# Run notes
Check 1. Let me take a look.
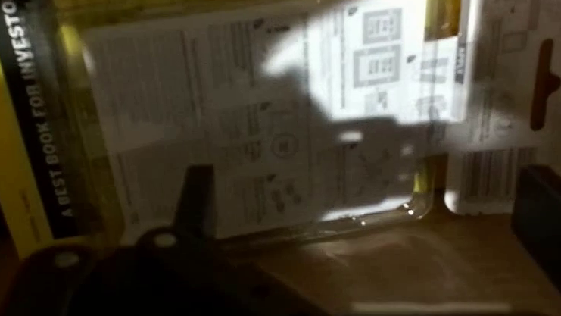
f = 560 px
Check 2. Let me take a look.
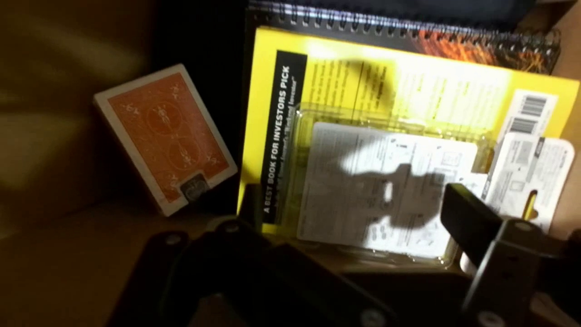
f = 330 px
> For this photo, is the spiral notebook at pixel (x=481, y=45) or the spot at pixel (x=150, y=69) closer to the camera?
spiral notebook at pixel (x=481, y=45)
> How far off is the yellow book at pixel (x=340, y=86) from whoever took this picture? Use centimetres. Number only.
22.6
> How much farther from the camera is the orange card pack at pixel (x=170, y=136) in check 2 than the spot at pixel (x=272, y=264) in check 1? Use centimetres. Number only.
3.4
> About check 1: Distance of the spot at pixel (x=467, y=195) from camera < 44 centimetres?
yes
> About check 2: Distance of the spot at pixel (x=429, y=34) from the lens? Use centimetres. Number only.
23.1
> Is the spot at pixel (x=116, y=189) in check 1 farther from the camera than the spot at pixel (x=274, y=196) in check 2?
no
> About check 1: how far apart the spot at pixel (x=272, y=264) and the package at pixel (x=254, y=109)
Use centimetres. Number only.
6.3
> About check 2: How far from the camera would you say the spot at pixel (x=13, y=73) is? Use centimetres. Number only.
18.1
